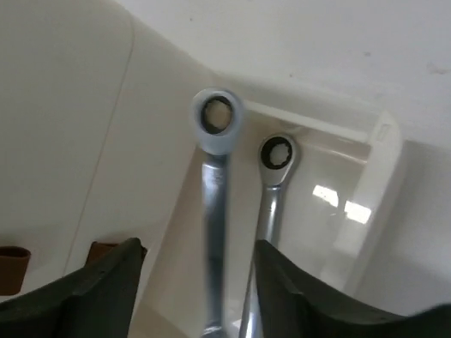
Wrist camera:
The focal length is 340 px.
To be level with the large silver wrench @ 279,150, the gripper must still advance 12.7 cm.
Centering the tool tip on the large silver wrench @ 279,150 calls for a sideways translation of 6.2 cm right.
